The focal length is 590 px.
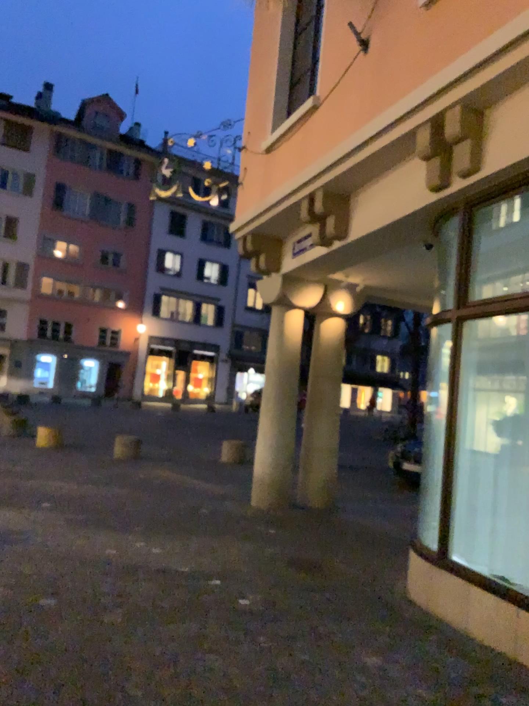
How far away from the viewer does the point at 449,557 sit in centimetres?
410

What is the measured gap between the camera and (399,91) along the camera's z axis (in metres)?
4.48

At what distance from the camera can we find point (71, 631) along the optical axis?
10.4 ft

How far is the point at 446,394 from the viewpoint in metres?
4.19

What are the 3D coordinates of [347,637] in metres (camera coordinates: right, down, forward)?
(0.48, 1.68, 3.40)

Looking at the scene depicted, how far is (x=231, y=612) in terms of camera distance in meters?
3.61

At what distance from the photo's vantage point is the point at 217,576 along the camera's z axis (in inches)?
168

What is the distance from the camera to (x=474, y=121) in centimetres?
391

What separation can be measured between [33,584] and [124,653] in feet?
3.76

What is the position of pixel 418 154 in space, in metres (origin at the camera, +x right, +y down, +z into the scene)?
(1.14, -1.40, 4.35)

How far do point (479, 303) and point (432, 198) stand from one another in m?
0.92

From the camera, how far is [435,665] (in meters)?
3.14

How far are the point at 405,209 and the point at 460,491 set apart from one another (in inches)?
87.4

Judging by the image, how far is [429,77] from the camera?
13.1 ft

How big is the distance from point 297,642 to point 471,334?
2254 millimetres

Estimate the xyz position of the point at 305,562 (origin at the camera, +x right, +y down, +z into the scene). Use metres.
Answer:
(0.35, 1.79, 4.87)
